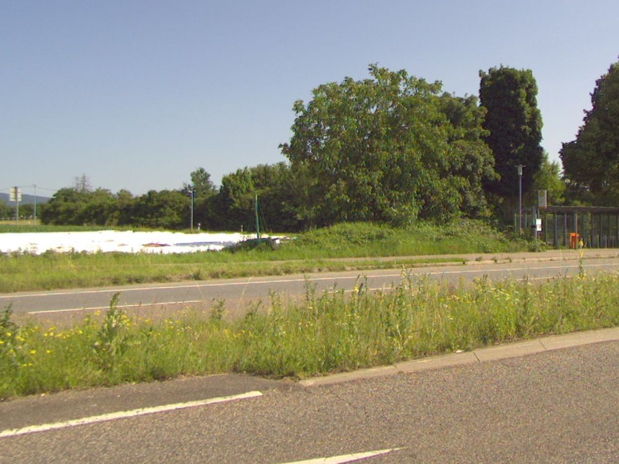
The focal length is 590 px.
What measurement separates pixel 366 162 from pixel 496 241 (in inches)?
321

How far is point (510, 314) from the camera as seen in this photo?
6971mm

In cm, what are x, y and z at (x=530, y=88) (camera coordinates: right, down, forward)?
(1630, -1017, 4236)

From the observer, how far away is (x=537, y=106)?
41696 millimetres

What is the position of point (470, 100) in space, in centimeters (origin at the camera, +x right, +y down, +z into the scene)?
(1038, -811, 3704)

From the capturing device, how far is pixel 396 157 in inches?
1350

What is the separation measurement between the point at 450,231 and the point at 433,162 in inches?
221

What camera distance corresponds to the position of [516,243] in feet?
104

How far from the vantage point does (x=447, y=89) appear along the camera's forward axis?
40273 mm

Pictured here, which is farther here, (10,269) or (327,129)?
(327,129)

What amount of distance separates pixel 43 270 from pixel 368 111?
20.6 meters

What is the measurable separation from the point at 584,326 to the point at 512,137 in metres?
37.7

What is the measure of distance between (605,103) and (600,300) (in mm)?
37170

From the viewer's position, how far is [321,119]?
1292 inches

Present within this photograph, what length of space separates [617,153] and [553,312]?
36746 millimetres

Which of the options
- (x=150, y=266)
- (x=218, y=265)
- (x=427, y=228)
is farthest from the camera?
(x=427, y=228)

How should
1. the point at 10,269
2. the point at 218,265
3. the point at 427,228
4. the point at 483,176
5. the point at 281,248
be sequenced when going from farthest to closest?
the point at 483,176 > the point at 427,228 > the point at 281,248 > the point at 218,265 > the point at 10,269

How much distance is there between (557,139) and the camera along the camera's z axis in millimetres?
42886

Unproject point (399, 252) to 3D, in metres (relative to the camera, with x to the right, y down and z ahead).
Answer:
(3.67, 0.81, 23.73)

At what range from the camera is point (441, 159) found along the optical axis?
36.3 metres

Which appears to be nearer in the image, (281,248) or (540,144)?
(281,248)

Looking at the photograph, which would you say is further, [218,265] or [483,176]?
[483,176]

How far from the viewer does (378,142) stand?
32837mm
